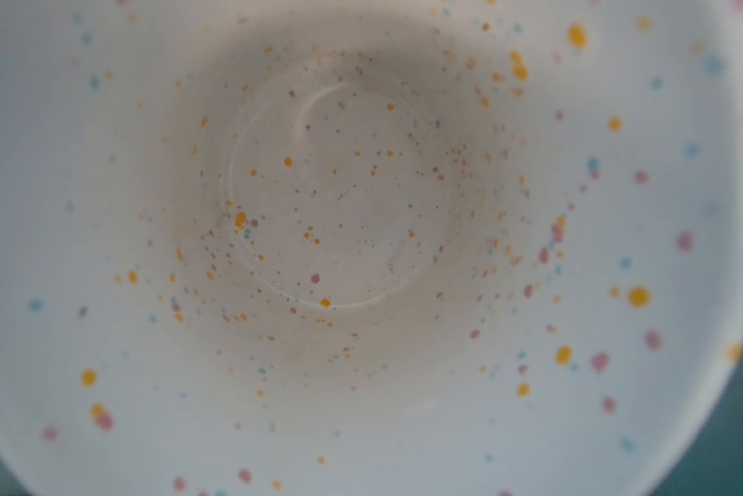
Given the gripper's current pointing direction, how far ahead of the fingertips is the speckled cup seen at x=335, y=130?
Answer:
6.4 centimeters forward.
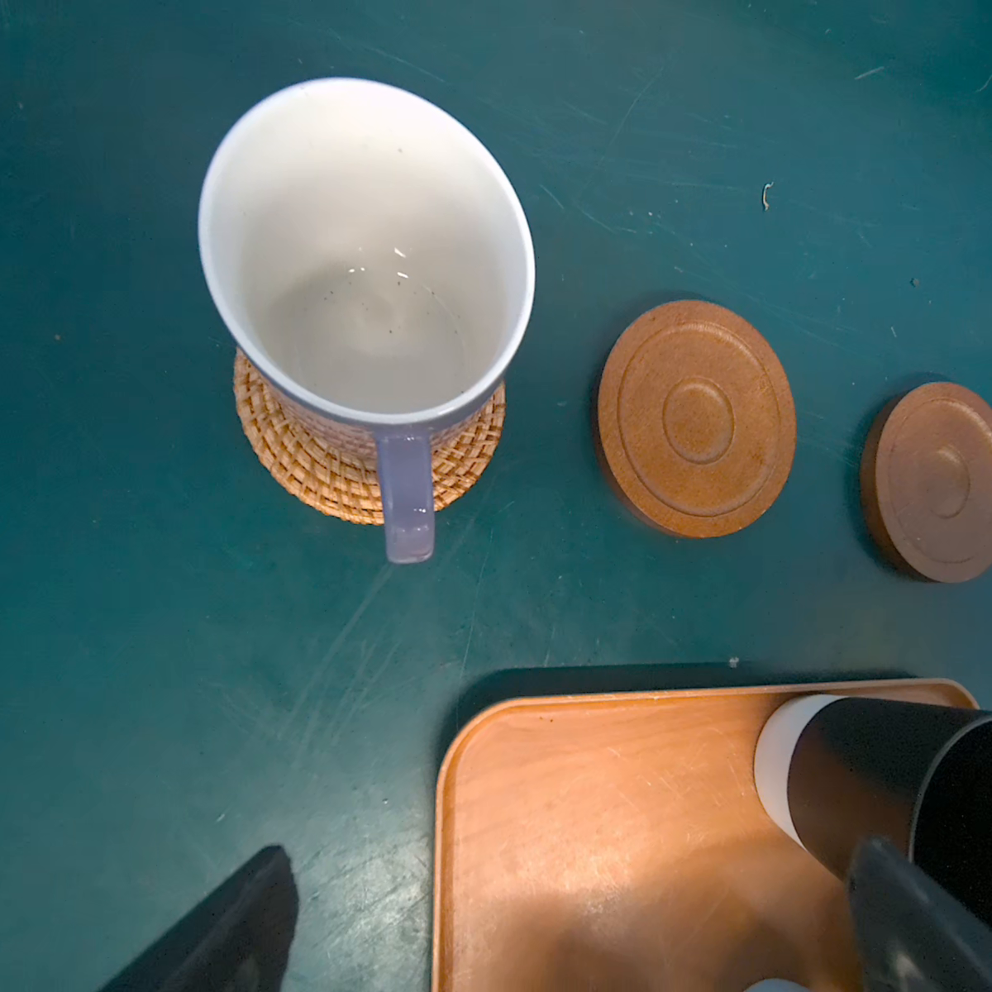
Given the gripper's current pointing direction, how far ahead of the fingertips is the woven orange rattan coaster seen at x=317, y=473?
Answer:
15.1 centimeters forward.
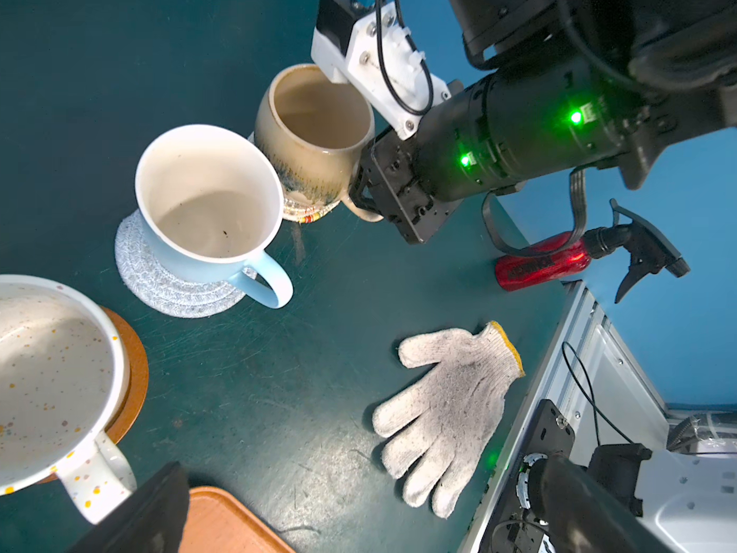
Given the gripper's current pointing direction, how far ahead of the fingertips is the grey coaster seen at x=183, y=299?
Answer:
18.2 centimeters forward.
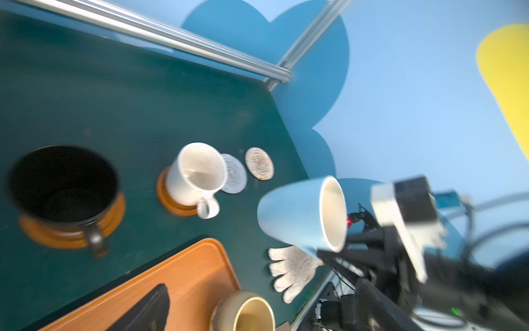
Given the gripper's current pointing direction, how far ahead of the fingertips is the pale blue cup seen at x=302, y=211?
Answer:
11.9 centimeters forward.
